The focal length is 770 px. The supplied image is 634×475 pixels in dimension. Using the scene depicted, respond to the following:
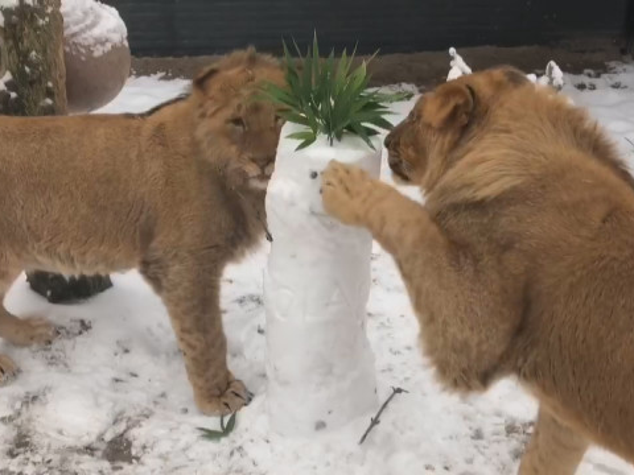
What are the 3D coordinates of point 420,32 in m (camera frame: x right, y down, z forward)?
(1.25, -2.47, 9.21)

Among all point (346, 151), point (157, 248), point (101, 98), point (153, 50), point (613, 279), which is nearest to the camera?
point (613, 279)

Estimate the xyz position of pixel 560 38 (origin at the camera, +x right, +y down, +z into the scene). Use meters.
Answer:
(3.03, -2.47, 9.49)

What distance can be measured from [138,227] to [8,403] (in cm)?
111

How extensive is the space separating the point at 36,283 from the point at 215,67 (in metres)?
2.01

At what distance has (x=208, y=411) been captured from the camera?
12.5 ft

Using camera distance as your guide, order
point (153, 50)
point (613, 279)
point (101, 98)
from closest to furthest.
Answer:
1. point (613, 279)
2. point (101, 98)
3. point (153, 50)

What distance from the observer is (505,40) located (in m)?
9.42

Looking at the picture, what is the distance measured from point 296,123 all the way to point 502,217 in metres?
0.96

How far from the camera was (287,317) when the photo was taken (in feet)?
11.2

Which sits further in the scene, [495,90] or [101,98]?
[101,98]

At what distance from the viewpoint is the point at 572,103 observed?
2.92 metres

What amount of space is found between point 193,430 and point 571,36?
769 centimetres

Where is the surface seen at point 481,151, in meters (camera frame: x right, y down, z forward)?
(0.60, -0.32, 2.79)

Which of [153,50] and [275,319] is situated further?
[153,50]

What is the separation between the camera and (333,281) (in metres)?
3.35

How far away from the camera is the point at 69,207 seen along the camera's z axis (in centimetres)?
378

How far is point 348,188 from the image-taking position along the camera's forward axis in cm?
294

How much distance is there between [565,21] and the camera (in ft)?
30.9

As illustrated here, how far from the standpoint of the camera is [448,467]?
11.5ft

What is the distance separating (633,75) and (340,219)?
24.1ft

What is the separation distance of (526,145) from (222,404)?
2004 millimetres

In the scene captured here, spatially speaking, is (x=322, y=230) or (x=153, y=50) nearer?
(x=322, y=230)
